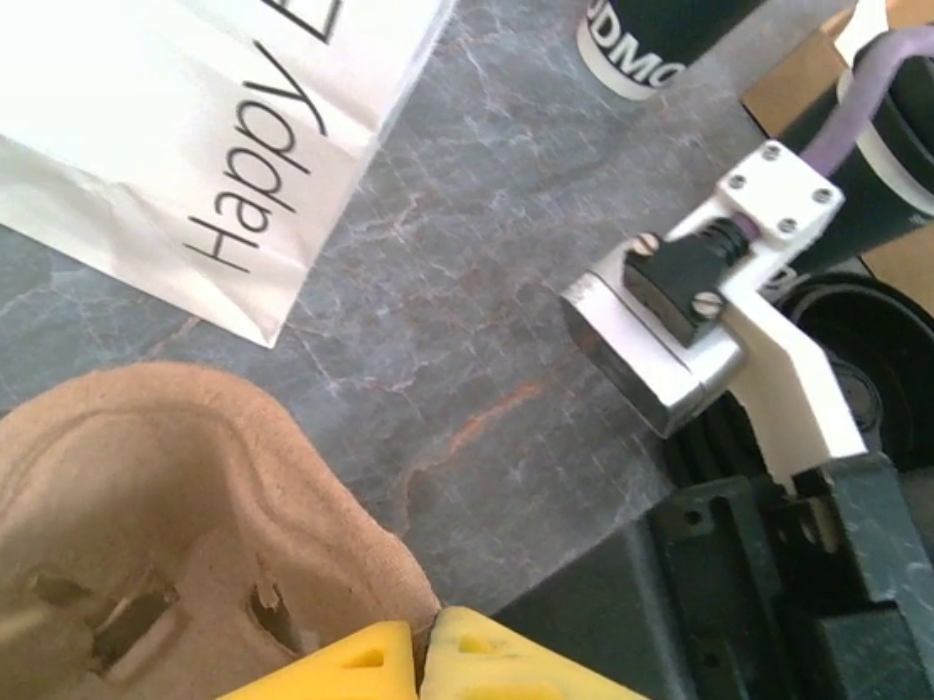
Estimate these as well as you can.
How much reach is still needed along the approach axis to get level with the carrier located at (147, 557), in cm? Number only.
4.1
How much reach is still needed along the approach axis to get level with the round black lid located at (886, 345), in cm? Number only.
18.1
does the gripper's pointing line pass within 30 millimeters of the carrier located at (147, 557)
Nope
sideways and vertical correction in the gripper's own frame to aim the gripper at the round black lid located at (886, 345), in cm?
right: 18.2, down: 2.1
